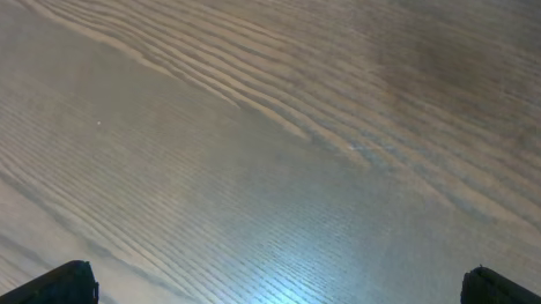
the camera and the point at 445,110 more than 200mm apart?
Yes
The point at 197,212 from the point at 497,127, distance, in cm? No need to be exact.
27cm
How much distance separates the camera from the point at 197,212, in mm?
362mm
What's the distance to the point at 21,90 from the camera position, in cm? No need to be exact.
44cm
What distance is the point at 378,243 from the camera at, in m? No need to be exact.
0.31m
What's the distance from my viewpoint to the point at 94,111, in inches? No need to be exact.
16in
